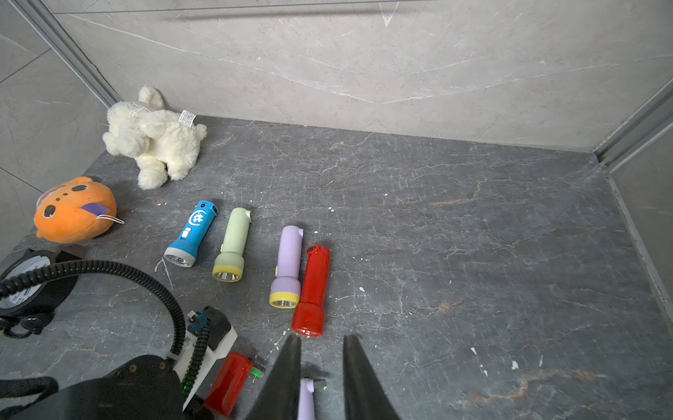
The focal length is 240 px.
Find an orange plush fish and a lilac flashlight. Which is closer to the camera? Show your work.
Orange plush fish: at (75, 213), depth ~ 40.9 cm
Lilac flashlight: at (286, 287), depth ~ 34.1 cm
Compare the depths: 34.1 < 40.9
Answer: lilac flashlight
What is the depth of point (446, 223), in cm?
40.8
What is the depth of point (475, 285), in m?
0.35
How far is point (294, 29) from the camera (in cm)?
42.4
